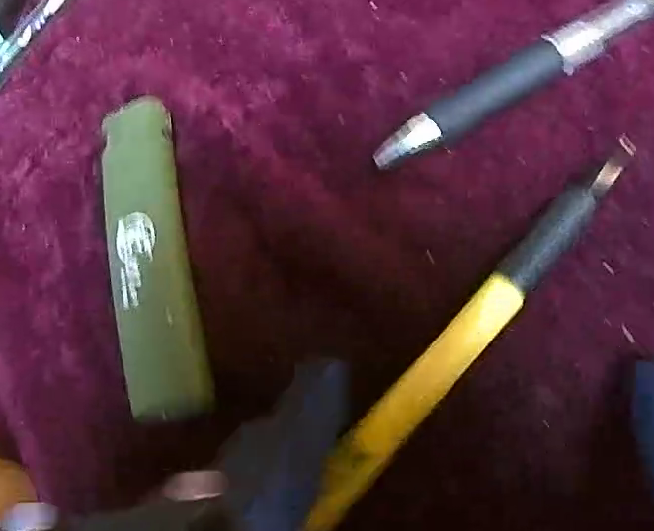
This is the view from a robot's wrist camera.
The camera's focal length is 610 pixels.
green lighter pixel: (154,263)
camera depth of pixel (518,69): 13.8 centimeters
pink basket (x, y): not in this picture
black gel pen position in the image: (564,55)
